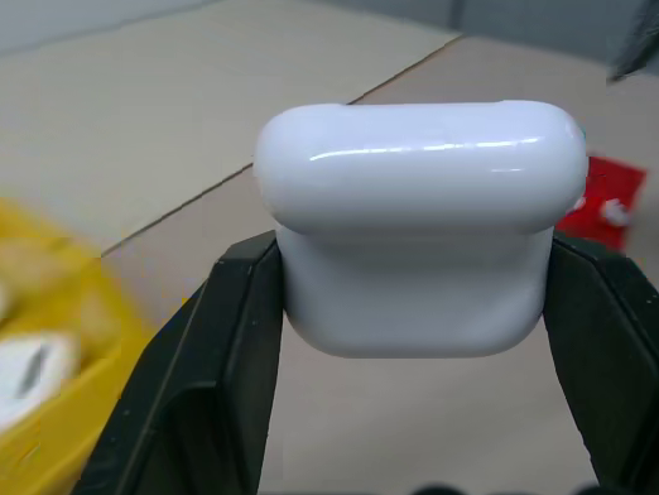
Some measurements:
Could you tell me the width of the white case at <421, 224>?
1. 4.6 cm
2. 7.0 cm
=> 1. 4.6 cm
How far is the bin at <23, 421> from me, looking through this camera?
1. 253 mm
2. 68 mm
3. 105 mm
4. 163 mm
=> 4. 163 mm
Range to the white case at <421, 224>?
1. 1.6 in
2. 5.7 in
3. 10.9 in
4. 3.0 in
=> 4. 3.0 in
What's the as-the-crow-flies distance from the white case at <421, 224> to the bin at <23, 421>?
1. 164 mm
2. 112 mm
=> 1. 164 mm
